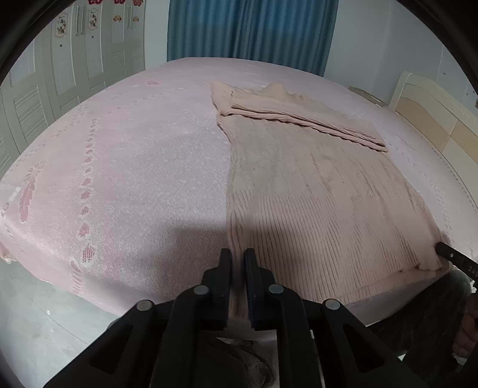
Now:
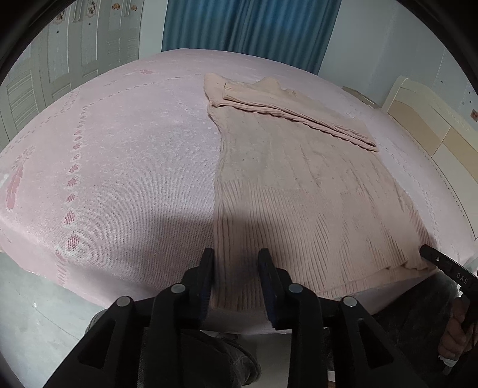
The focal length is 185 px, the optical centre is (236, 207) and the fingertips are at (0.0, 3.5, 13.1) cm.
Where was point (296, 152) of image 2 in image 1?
[306, 158]
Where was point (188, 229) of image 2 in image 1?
[202, 239]
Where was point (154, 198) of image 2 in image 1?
[167, 209]
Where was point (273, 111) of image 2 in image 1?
[281, 117]
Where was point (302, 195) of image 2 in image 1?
[312, 202]
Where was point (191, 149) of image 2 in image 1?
[202, 159]
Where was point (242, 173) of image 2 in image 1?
[253, 183]
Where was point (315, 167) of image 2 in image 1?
[325, 172]
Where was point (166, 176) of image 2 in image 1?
[178, 188]
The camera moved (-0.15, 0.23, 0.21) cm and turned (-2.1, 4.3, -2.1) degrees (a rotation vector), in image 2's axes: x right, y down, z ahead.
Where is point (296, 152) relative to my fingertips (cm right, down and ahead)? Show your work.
In image 1: (306, 158)
Lens distortion: small
With the camera's turn undone = (306, 158) rotated by (2.1, -4.3, 2.1) degrees = (293, 154)
Shift in x = 293 - 296 = -3 px, too small to triangulate
Depth ≈ 22.0 cm
Right of the camera ≈ 7.7 cm
Down from the camera ≈ -7.1 cm
Offset = (right, down, depth) - fingertips = (7.7, -7.1, 22.0) - (0.0, 3.5, 13.1) = (7.7, -10.6, 8.9) cm
Between the fingers? no
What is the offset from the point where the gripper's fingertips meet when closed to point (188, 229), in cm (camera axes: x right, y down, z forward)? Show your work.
In image 1: (202, 239)
Lens distortion: small
With the camera's turn undone = (202, 239) rotated by (2.1, -4.3, 2.1) degrees = (187, 231)
Shift in y = 231 - 229 = 2 px, too small to triangulate
Depth ≈ 13.6 cm
Right of the camera = (x - centre x) · depth / focal length = (188 - 236) · 13.6 / 185 = -3.5 cm
Down from the camera = (y - centre y) · depth / focal length = (229 - 207) · 13.6 / 185 = 1.6 cm
Offset = (right, down, depth) - fingertips = (-3.5, 1.6, 13.6) - (0.0, 3.5, 13.1) = (-3.5, -1.9, 0.5) cm
Between the fingers? maybe
